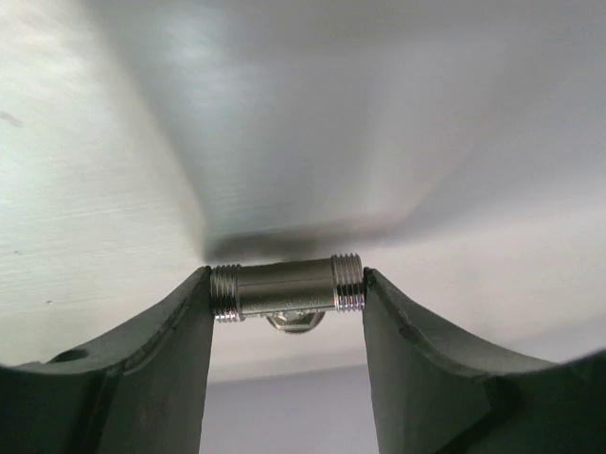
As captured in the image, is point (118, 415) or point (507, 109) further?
point (507, 109)

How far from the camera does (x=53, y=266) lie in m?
0.135

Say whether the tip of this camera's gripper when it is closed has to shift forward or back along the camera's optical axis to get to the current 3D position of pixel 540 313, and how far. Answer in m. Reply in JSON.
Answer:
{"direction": "forward", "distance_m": 0.295}

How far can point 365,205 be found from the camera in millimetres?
123

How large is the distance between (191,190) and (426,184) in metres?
0.064

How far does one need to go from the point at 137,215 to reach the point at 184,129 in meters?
0.040

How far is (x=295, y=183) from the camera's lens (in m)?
0.104

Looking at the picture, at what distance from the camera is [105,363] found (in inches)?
2.54

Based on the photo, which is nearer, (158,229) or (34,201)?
(34,201)

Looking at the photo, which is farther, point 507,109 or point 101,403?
point 507,109

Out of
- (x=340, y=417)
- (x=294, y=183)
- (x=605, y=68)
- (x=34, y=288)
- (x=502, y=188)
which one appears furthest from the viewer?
(x=340, y=417)

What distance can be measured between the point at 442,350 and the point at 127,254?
4.09 inches

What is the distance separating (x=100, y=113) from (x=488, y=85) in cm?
7.2

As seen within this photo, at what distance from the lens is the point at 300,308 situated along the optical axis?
5.41 inches

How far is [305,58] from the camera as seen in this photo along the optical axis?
0.216ft

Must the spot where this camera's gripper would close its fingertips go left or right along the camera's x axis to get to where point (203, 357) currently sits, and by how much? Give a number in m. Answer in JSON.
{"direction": "left", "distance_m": 0.024}

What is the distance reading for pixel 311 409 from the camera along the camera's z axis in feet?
2.861

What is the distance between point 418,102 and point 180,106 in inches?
1.79

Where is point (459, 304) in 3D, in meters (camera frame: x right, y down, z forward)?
(0.122, 0.060, 0.319)

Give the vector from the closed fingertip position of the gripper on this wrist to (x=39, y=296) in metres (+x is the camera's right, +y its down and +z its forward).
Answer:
(-0.103, 0.010, 0.014)

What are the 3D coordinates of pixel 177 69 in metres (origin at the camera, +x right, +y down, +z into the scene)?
(-0.020, -0.025, 0.064)

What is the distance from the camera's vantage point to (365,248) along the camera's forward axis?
0.160m

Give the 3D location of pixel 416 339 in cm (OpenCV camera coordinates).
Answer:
(2.3, 2.3, 8.3)

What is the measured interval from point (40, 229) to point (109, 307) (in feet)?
0.308

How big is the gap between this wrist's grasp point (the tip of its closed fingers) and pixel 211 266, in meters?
0.031

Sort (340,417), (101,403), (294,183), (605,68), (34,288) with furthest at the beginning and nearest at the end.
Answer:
(340,417), (34,288), (294,183), (605,68), (101,403)

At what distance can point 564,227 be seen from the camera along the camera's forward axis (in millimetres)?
171
